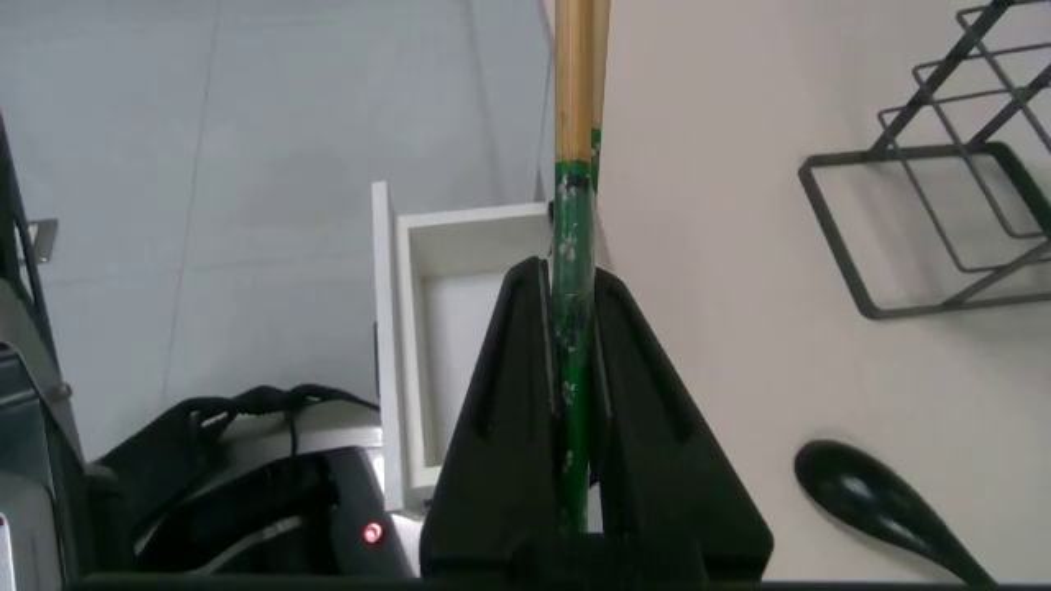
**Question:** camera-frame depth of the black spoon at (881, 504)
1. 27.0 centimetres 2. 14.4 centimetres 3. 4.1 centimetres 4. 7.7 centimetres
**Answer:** 1

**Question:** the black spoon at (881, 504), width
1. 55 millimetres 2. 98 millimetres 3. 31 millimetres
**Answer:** 3

